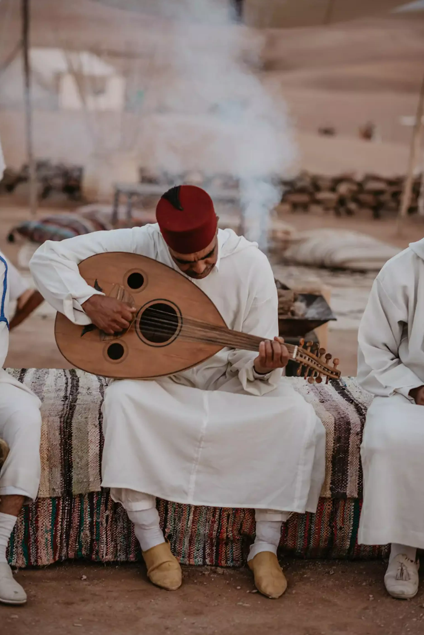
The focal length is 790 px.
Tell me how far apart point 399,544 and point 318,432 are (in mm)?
549

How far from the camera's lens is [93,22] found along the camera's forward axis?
743 centimetres

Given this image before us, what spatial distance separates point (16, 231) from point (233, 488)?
5197 mm

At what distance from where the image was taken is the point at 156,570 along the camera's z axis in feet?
10.5

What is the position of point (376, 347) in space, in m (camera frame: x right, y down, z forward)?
(0.72, 0.13, 3.42)

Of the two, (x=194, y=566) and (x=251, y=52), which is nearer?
(x=194, y=566)

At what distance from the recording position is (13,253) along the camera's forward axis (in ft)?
25.4

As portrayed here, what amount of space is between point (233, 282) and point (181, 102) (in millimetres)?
4530

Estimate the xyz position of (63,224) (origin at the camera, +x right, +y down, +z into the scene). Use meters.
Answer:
(-1.47, -0.93, 7.80)

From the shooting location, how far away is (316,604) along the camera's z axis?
10.1 feet

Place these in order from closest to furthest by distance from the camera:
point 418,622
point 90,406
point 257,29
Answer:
1. point 418,622
2. point 90,406
3. point 257,29

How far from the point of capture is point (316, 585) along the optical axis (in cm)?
324

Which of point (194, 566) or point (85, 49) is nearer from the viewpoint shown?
point (194, 566)

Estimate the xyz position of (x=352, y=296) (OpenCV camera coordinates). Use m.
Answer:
(1.38, -0.20, 7.69)

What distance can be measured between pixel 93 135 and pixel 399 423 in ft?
17.8

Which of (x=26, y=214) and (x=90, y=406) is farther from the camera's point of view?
(x=26, y=214)

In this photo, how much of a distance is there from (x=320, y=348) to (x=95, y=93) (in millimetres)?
5222

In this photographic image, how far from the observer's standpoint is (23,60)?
7480 millimetres

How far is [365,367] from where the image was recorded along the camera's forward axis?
3402mm

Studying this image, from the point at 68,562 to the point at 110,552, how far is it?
0.19 m

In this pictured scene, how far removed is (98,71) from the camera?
7.57 meters

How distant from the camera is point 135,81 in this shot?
7.59 meters

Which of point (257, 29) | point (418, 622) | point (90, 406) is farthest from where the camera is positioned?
point (257, 29)
